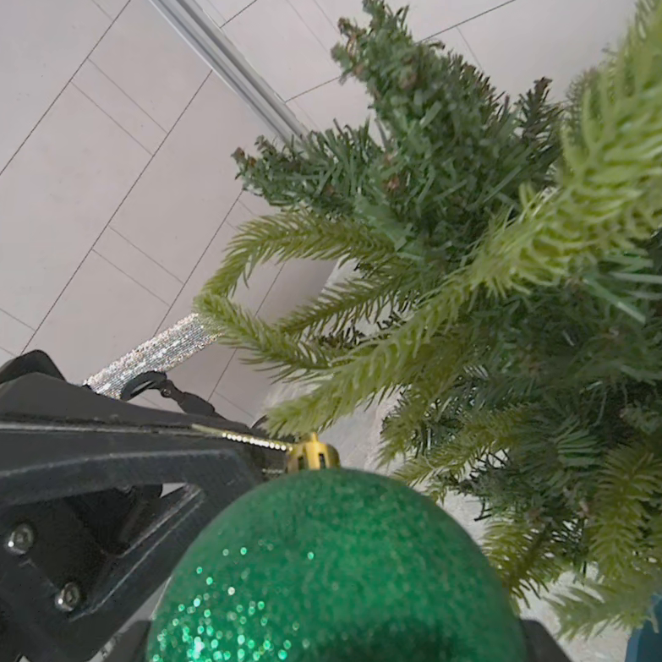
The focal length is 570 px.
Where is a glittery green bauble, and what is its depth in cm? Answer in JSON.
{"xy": [333, 654], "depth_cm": 7.3}
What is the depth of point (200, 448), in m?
0.151
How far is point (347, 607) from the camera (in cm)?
7.6
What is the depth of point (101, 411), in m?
0.167
